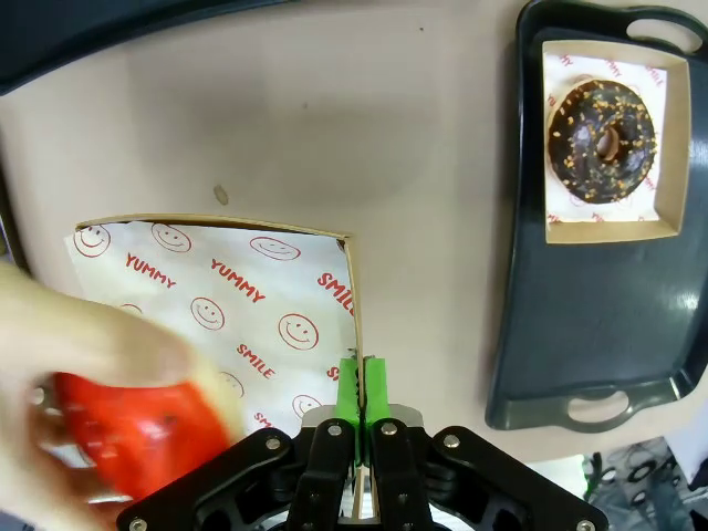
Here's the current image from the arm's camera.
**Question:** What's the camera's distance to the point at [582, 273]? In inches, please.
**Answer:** 12.4

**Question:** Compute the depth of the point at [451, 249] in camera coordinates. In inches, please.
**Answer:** 12.5

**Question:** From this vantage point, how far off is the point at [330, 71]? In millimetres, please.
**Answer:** 260

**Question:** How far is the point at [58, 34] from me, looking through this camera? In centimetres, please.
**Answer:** 23.6

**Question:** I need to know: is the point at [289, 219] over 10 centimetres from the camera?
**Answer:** yes

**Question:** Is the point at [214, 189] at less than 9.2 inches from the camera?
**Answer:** no

